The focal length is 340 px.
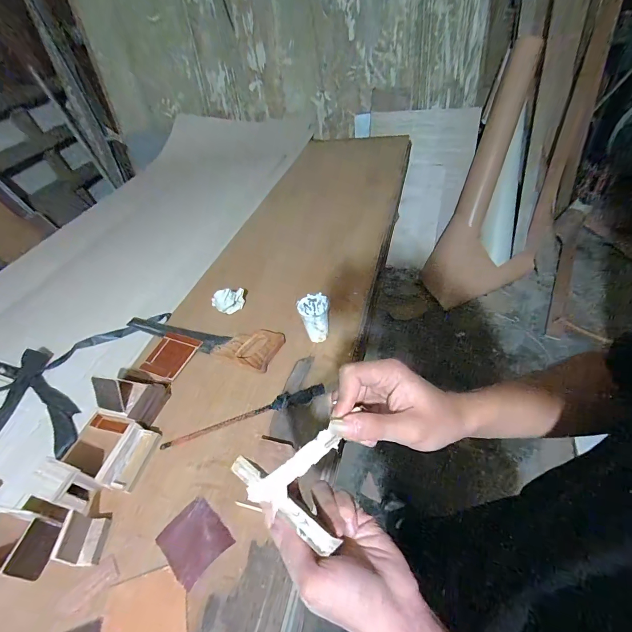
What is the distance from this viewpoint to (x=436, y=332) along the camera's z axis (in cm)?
177.5

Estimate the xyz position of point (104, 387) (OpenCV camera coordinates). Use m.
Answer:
(-0.395, 0.134, 0.631)

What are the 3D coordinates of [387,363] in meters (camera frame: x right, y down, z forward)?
(0.057, 0.038, 0.271)

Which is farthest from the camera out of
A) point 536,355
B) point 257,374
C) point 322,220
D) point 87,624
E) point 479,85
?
point 479,85

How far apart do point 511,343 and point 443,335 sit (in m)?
0.33

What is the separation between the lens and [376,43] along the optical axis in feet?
6.08

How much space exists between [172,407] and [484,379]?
142.9 centimetres

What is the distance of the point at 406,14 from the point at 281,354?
79.53 inches

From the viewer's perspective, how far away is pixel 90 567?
1.628 ft

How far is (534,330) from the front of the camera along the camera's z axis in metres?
1.71

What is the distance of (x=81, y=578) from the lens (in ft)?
1.60

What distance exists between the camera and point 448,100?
2.05 meters

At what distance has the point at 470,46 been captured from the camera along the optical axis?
1.68 m

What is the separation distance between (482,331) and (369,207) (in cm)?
90.3

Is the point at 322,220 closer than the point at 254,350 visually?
No

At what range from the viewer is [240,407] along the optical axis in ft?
2.18

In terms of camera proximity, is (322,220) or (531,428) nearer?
(531,428)

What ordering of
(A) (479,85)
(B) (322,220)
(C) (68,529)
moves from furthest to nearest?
(A) (479,85) → (B) (322,220) → (C) (68,529)

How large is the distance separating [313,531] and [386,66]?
2236 millimetres

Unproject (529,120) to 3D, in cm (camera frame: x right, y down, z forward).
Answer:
(100.5, -92.2, 159.1)

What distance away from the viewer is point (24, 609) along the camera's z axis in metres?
0.47

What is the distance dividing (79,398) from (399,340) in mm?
1401

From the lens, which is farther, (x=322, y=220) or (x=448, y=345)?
(x=448, y=345)
